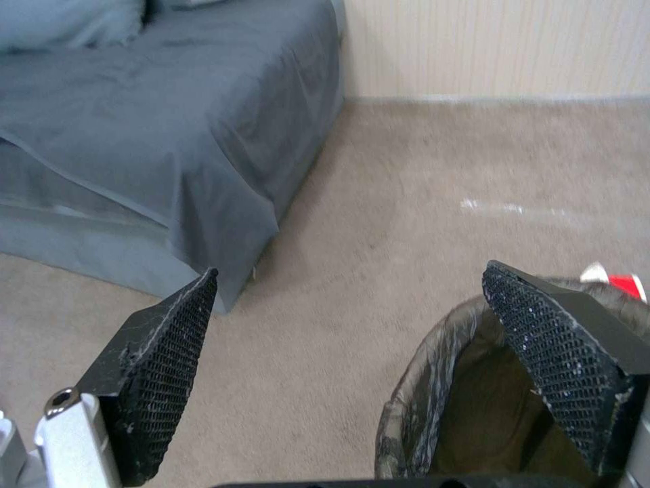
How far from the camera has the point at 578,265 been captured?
2.072 ft

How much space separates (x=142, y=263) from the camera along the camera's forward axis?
702 mm

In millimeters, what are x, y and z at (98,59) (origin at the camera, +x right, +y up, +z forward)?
(-601, 372, 866)

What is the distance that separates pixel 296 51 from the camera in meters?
0.759

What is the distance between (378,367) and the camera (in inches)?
22.72

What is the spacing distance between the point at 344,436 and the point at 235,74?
0.534 meters

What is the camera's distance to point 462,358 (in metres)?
0.282

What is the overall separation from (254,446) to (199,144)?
37.1 cm

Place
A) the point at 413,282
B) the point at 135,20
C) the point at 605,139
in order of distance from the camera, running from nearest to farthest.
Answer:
the point at 413,282
the point at 605,139
the point at 135,20

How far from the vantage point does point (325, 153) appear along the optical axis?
1036 mm

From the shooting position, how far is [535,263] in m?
0.652

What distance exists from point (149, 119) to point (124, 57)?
409 millimetres

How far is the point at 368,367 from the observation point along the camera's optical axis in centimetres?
58.0

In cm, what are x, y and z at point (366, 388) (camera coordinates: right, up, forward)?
(7.2, -18.0, 55.7)

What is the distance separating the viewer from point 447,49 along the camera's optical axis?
1.038 m

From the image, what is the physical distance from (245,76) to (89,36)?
680 millimetres

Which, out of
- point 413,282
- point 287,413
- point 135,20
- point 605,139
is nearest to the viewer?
point 287,413

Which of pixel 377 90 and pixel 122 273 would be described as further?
pixel 377 90

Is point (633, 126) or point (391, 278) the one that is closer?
point (391, 278)

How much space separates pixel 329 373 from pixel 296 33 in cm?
59.2

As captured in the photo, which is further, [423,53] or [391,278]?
[423,53]

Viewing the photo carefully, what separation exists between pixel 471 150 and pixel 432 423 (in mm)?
809

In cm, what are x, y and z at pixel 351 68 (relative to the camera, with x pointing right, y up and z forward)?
(10.0, 48.0, 118.6)
